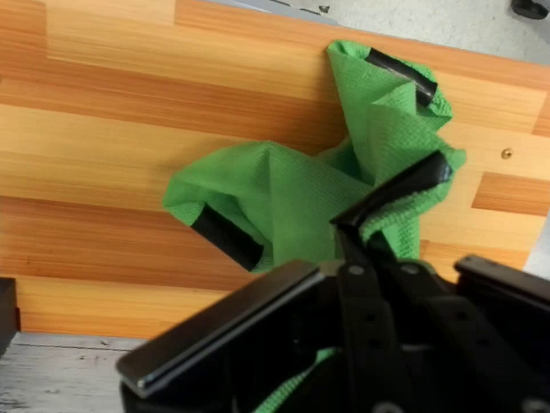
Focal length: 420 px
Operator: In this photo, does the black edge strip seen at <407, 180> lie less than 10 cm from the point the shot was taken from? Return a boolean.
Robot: False
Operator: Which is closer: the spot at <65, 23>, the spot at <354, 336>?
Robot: The spot at <354, 336>.
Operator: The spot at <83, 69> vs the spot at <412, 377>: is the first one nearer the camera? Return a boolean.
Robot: False
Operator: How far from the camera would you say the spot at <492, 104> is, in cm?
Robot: 29.1 cm.
